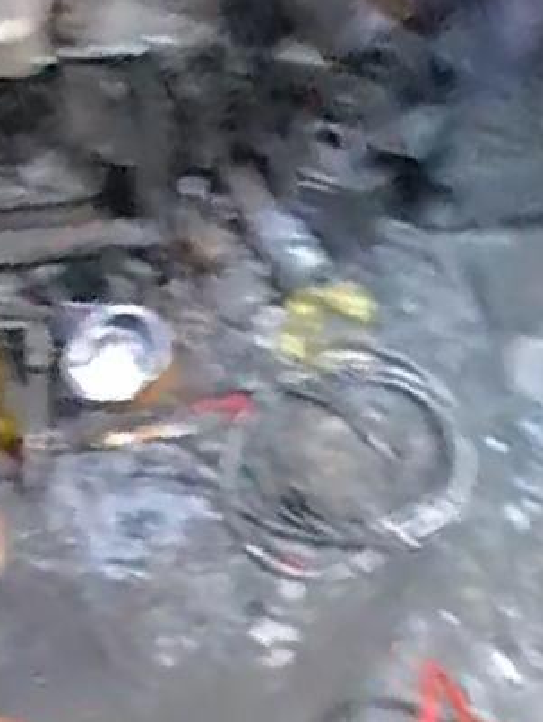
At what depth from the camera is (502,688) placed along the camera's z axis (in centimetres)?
141.0

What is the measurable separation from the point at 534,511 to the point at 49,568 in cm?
64.9

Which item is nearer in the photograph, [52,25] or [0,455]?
[52,25]

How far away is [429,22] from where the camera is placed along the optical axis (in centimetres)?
140.5

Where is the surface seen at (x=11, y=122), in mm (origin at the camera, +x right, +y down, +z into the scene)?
(-353, -323, 1529)

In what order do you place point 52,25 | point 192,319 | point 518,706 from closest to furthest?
1. point 52,25
2. point 518,706
3. point 192,319

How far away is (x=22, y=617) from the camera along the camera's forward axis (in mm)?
1455

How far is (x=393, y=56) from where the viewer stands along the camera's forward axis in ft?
4.729

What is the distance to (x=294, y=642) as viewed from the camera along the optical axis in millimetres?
1438

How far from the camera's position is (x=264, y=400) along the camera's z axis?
5.153ft

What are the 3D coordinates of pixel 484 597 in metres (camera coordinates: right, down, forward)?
(0.266, 0.296, 1.437)

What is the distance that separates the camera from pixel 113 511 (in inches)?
59.49

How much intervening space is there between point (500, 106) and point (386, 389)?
0.415m

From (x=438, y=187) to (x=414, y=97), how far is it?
6.30 inches

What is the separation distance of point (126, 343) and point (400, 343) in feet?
1.318

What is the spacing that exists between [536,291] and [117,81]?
0.659 metres

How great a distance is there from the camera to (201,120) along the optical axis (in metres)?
1.528

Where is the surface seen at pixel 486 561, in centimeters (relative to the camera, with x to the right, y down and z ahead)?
(26.8, 25.1, 143.9)

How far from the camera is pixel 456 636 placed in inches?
56.01

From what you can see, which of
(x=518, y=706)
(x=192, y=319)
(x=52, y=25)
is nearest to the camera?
(x=52, y=25)

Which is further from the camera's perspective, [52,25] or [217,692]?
[217,692]

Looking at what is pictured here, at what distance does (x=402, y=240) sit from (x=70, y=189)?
0.474 m
